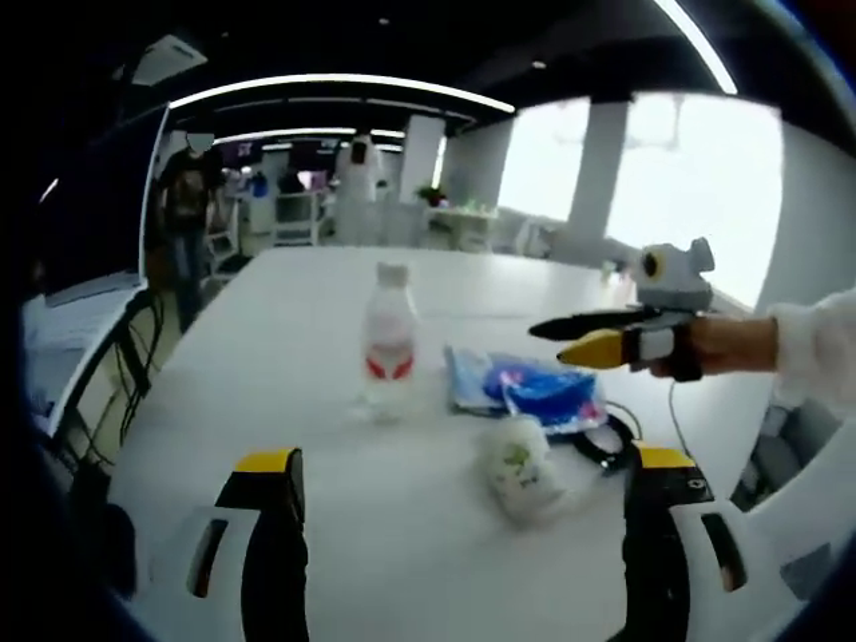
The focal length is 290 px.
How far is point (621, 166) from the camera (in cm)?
220.1
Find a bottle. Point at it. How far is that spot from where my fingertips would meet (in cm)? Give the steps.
Where the fingertips would meet: at (450, 439), depth ≈ 12.4 cm
Bottle: at (391, 314), depth ≈ 25.5 cm
Forward = object depth − fingertip depth = 25.5 − 12.4 = 13.1 cm
Right of the fingertips ≈ -5.6 cm
Down from the fingertips ≈ -6.4 cm
Distance = √(forward² + right² + down²) = √(13.1² + (-5.6)² + (-6.4)²) = 15.6 cm
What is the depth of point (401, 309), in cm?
25.9
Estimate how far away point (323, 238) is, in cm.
248.8
